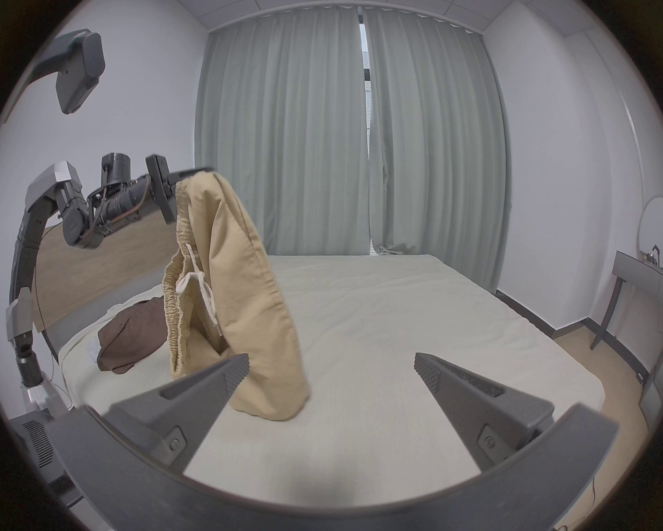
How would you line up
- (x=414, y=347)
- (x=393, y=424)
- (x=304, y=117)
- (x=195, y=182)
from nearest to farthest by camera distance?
(x=195, y=182) → (x=393, y=424) → (x=414, y=347) → (x=304, y=117)

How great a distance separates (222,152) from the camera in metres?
1.22

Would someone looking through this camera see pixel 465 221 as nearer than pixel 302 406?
No

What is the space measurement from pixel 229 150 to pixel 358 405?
1815 mm

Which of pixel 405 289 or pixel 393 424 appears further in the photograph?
pixel 405 289

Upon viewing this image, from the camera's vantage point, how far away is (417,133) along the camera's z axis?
1.09 meters

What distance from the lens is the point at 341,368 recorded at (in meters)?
0.40

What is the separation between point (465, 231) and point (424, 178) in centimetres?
57.8

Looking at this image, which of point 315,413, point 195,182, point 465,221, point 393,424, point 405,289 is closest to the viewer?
point 195,182

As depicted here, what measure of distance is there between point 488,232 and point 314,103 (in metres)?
1.80

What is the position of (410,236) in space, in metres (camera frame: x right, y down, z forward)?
(0.646, -0.243, 1.381)

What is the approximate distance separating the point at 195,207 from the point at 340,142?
4.388 feet

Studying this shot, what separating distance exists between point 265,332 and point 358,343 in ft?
1.07

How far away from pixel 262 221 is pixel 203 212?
1.30 meters

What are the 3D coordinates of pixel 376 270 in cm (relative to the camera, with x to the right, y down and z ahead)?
(27.9, 2.7, 108.7)

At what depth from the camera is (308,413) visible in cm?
29.1

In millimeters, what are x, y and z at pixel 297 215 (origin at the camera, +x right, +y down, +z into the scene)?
(-271, -413, 1413)

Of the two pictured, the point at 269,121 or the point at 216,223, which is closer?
the point at 216,223

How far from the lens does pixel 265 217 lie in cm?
140.9

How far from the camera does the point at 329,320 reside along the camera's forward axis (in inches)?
23.56

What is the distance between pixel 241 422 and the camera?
259mm

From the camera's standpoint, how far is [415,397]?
12.00 inches

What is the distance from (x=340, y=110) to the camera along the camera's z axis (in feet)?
3.63
